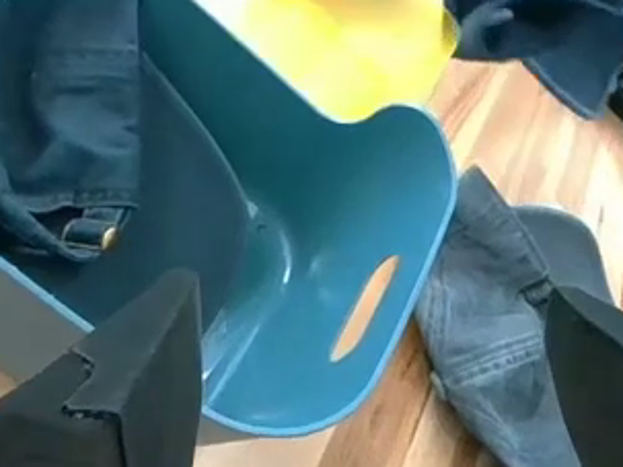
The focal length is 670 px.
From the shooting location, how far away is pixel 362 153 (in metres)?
0.34

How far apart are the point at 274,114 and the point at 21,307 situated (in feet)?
0.59

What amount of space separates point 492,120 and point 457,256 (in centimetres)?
18.0

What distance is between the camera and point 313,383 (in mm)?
260

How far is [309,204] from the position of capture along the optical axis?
36.4 cm

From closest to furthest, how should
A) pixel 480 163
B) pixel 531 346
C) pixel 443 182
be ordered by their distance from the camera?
pixel 443 182
pixel 531 346
pixel 480 163

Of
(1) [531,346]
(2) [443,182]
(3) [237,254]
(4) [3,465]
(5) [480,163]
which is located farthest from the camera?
(5) [480,163]

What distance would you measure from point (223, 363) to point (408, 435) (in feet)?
0.39

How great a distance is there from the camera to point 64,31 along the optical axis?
0.32 meters

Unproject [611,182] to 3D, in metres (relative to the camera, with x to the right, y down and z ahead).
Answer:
(0.295, -0.051, 0.631)

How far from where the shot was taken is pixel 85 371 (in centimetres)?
7.2

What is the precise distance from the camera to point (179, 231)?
33.3cm

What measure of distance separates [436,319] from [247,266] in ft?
0.39

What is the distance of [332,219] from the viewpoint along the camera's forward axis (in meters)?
0.35

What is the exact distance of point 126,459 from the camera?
0.07 meters

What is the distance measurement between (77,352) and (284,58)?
0.41 metres

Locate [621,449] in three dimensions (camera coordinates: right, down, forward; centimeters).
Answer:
(3.9, 2.7, 8.2)

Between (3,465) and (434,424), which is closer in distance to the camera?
(3,465)

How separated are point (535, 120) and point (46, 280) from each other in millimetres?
471

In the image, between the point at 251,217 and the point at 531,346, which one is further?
the point at 531,346

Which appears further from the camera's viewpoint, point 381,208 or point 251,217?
point 251,217

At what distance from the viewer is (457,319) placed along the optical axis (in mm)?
404

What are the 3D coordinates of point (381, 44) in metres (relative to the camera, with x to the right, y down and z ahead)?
(0.054, -0.146, 0.505)
